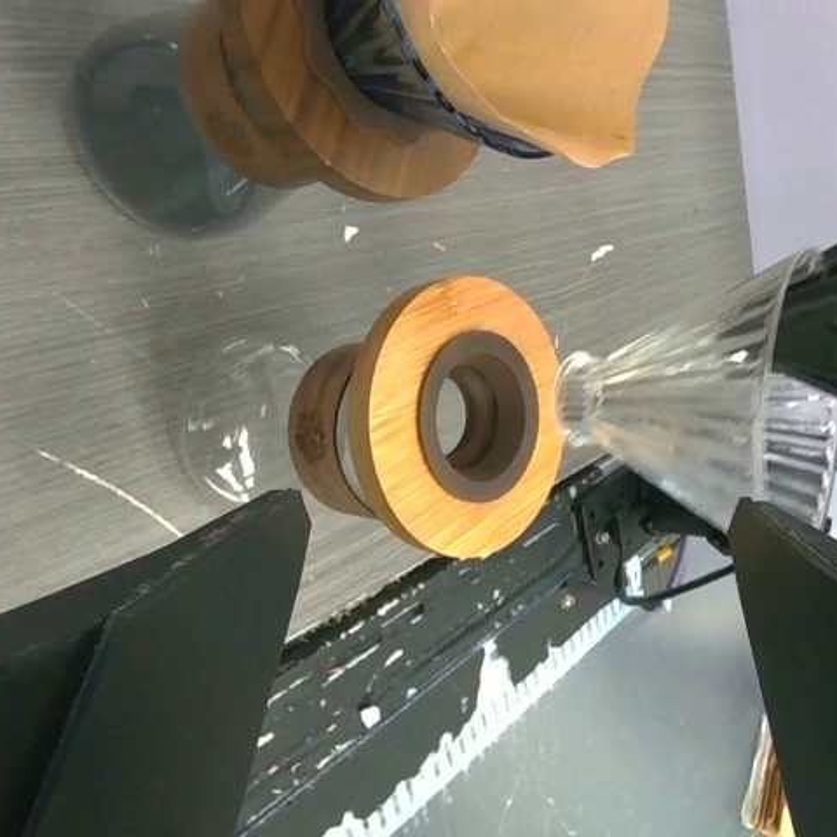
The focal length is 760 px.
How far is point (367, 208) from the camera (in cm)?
40.8
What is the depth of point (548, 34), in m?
0.184
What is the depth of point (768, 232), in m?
0.798
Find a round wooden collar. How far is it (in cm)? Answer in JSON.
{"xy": [457, 332], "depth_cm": 26.0}
